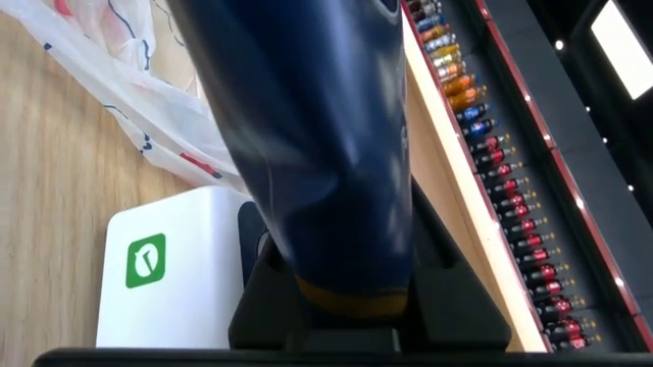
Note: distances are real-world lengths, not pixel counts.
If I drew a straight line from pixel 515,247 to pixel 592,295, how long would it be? Around 408 millimeters.
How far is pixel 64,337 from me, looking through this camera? About 118 millimeters from the camera.
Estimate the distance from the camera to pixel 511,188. The depth is 1832 millimeters.
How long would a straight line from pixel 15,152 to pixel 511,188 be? About 2056 millimeters, straight-line.
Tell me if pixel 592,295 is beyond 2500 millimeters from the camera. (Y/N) N
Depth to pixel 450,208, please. Around 419 millimeters.
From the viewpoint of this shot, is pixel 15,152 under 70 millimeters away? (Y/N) N
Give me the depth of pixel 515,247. Roughly 1756 millimeters from the viewpoint.
